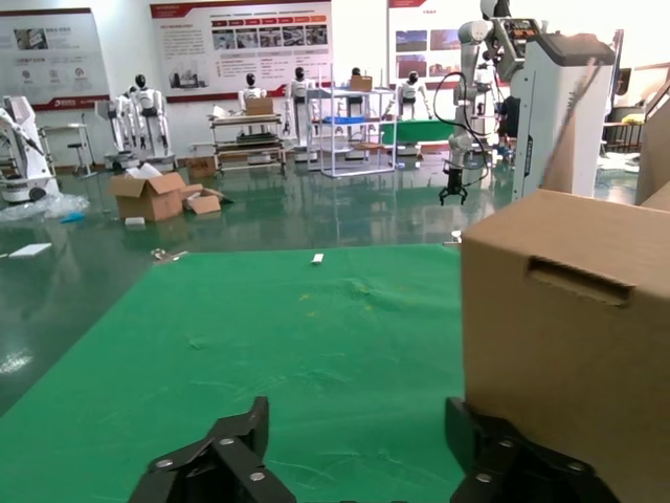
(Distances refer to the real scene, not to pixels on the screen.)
The distance separating the point at (x=287, y=26) and the point at (x=388, y=61) is roughly 152 centimetres.
The distance from the camera to the point at (x=287, y=26) comes out to 579 centimetres.
From where the picture was taken, the point at (x=104, y=328) is about 66 centimetres away.
Relative to the camera, the point at (x=388, y=61) sits at a depth of 585 centimetres.
